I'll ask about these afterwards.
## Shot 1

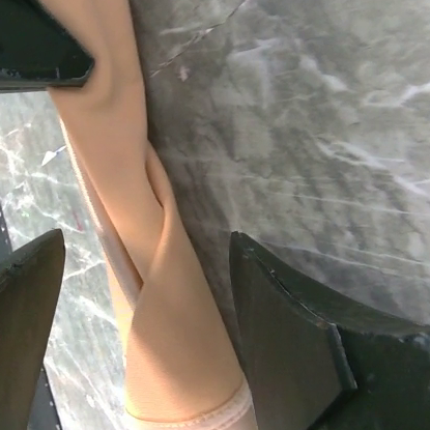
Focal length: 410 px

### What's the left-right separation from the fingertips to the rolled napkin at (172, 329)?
Right: 0.010 m.

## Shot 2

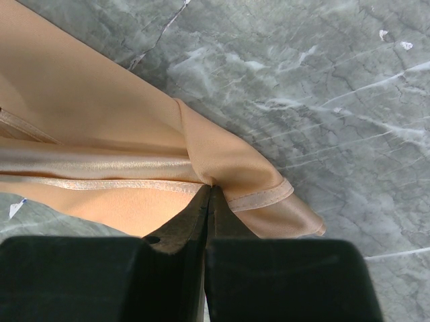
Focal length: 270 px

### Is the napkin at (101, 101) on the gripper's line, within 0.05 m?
No.

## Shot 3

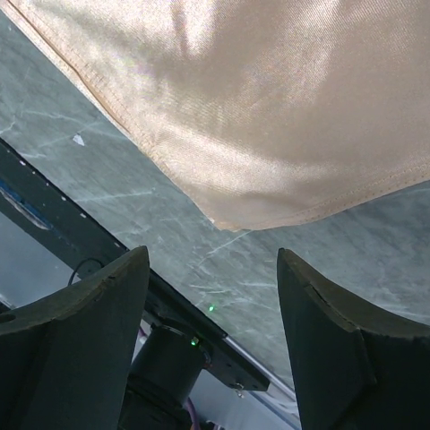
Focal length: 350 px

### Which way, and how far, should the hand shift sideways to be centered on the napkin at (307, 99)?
Right: 0.039 m.

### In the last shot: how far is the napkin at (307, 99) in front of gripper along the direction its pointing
0.047 m.

